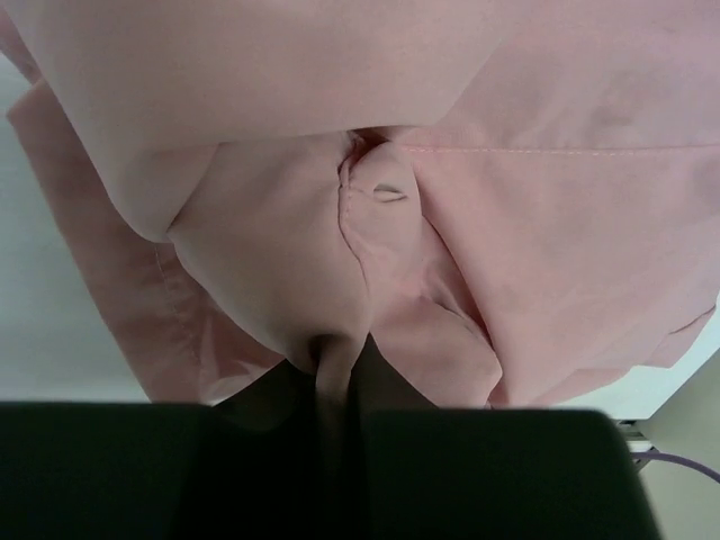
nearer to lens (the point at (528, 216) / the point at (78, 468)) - the point at (78, 468)
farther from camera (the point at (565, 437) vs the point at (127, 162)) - the point at (127, 162)
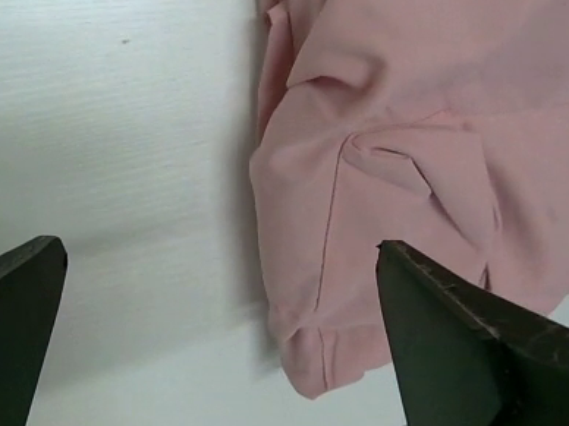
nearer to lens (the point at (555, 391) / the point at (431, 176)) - the point at (555, 391)
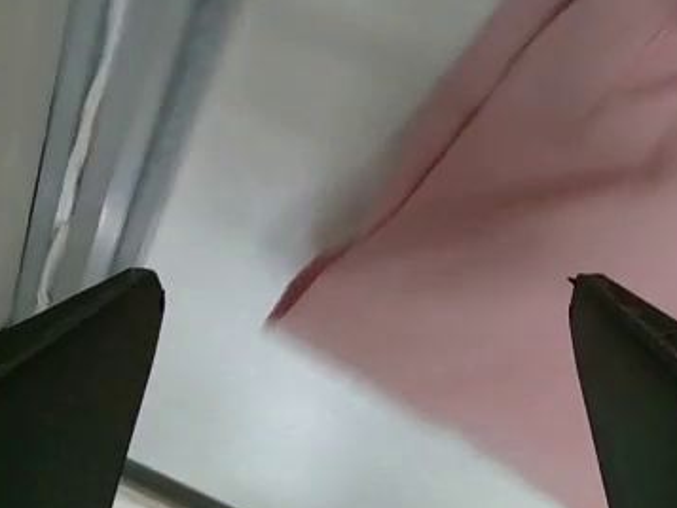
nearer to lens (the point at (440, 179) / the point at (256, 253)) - the point at (440, 179)
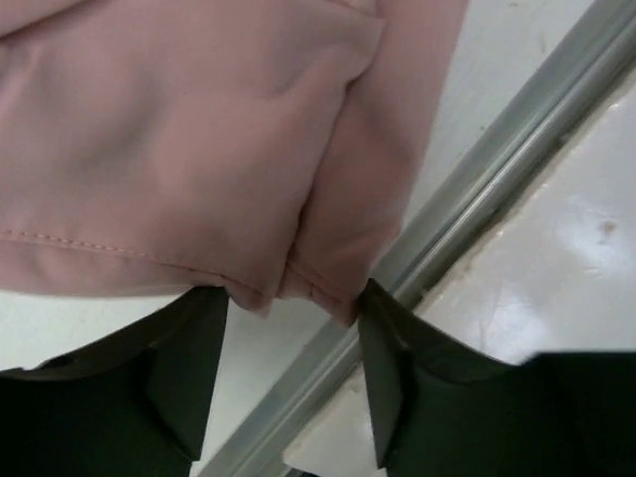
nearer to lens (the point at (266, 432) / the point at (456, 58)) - the point at (456, 58)
